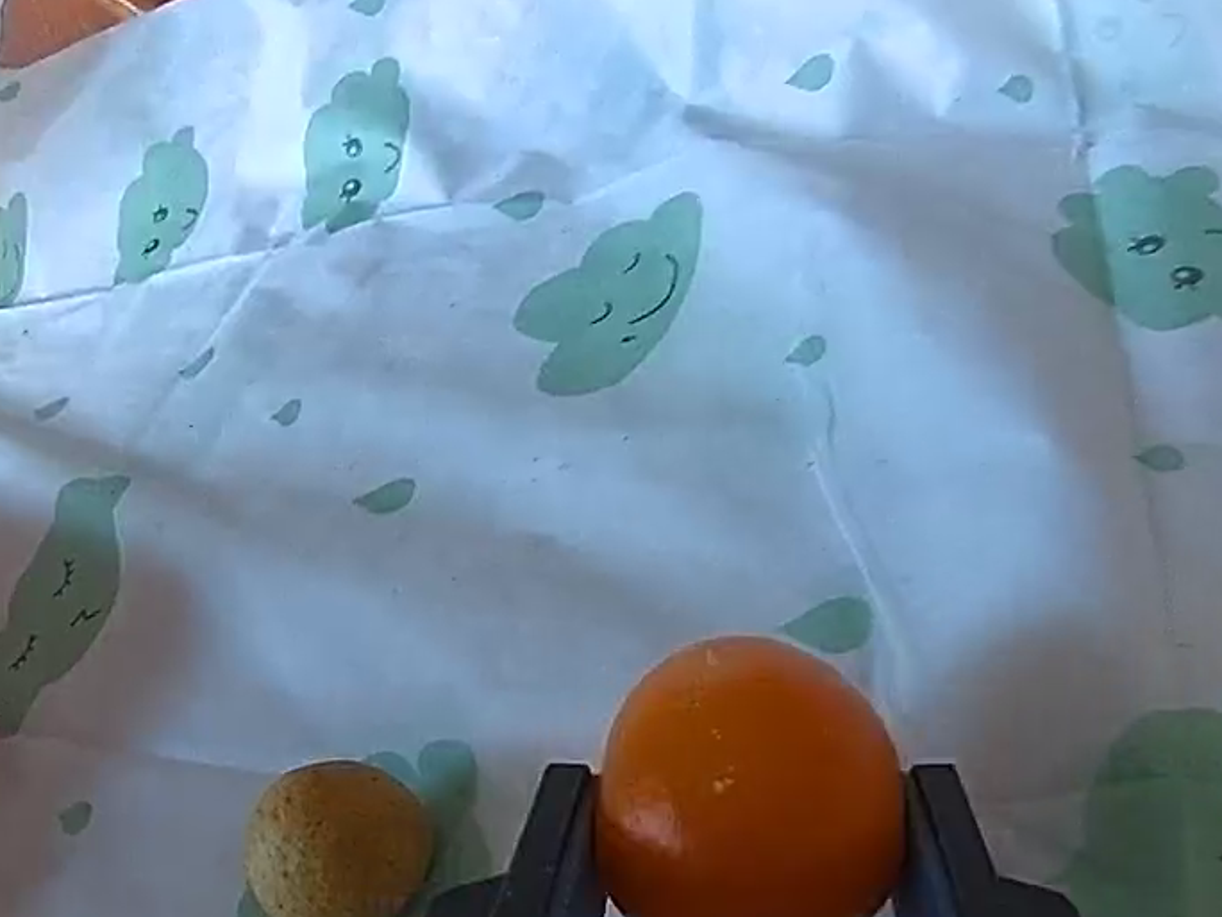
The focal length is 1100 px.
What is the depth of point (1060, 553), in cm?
15.7
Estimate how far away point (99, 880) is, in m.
0.162
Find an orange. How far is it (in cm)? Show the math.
Location: (751, 787)
Endpoints: (599, 805), (903, 805)
Apparent size = 903 - 599 = 304 px
True size ≈ 3.0 cm
Depth = focal length · true size / apparent size = 1100 · 3.0 / 304 = 10.9 cm
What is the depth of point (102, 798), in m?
0.175
